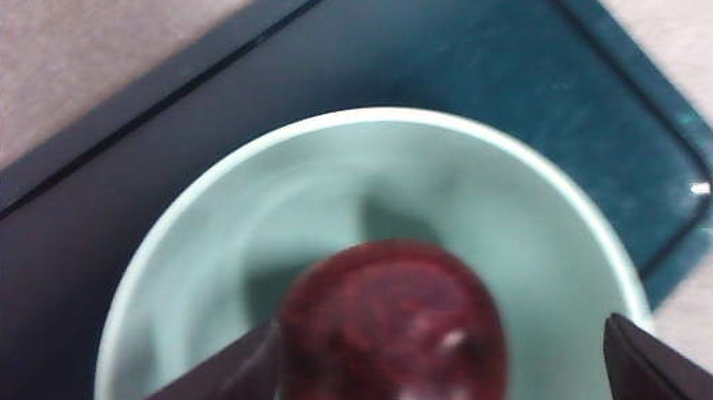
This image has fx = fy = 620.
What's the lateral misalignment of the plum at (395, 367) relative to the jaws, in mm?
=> Left 12 millimetres.
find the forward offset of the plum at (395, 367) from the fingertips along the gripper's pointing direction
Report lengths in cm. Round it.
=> Around 1 centimetre.
